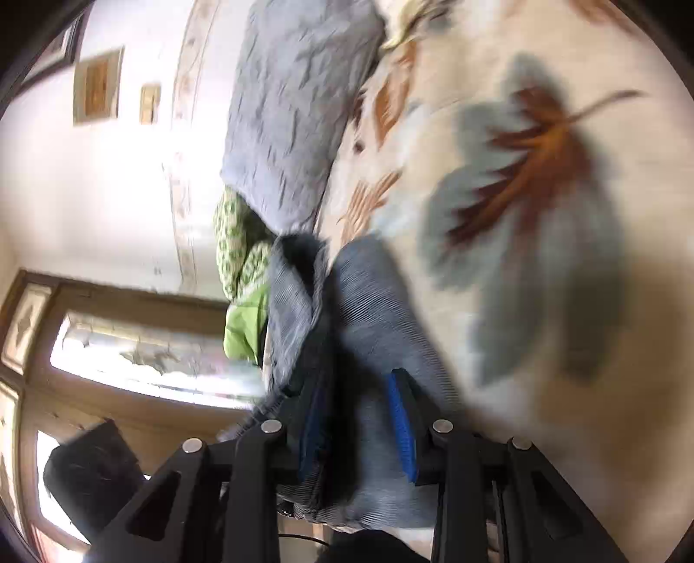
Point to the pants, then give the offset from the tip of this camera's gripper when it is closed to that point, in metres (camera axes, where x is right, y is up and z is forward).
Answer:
(372, 303), offset (0.011, 0.038, 0.029)

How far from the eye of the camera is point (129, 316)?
3.660 feet

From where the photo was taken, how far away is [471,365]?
107mm

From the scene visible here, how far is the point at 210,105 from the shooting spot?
0.63m

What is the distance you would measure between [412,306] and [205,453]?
121mm

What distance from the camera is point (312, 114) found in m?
0.36

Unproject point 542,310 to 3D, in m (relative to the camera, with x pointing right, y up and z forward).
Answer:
(0.068, -0.002, 0.078)

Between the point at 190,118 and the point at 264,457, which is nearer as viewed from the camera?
the point at 264,457

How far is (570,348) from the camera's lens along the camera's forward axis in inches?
2.55

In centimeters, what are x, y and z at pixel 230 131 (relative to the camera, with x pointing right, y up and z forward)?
(-31.4, 44.7, 52.5)

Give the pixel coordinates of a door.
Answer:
(87, 346)

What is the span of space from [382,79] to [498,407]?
41.7 centimetres

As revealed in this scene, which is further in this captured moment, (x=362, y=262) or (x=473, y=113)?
(x=362, y=262)

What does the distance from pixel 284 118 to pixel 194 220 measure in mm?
905

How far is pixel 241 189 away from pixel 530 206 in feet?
2.34

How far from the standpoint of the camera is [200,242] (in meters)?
1.15

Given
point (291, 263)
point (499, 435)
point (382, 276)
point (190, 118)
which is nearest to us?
point (499, 435)

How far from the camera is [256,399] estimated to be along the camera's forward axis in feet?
3.94

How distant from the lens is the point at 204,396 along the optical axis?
3.615 feet
